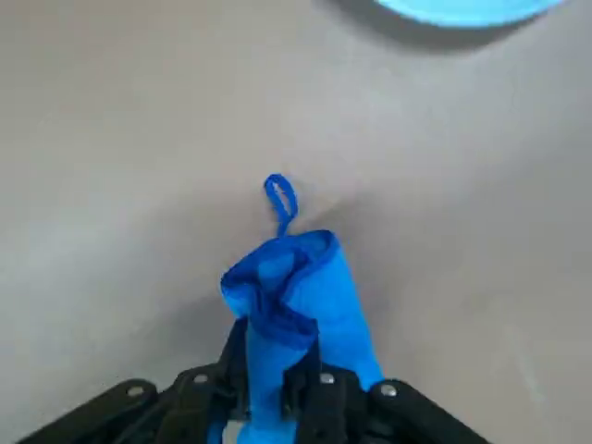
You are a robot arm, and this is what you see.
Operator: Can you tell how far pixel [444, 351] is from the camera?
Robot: 24 centimetres.
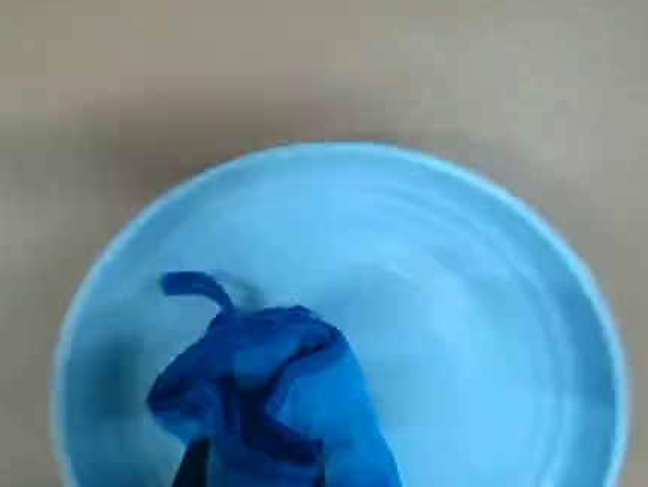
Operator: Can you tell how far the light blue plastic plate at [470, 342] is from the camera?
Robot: 21 centimetres.
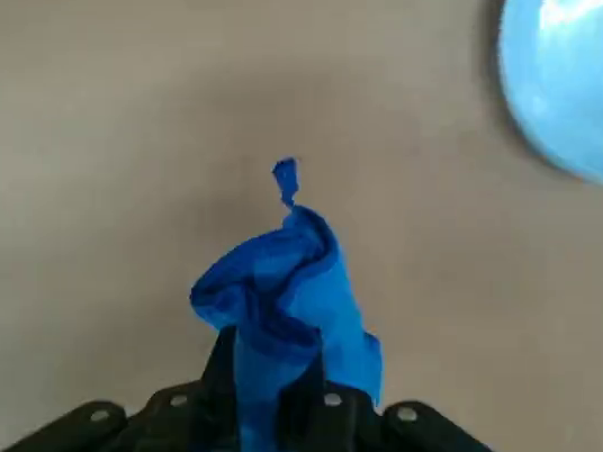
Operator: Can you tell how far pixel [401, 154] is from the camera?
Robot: 31 centimetres.
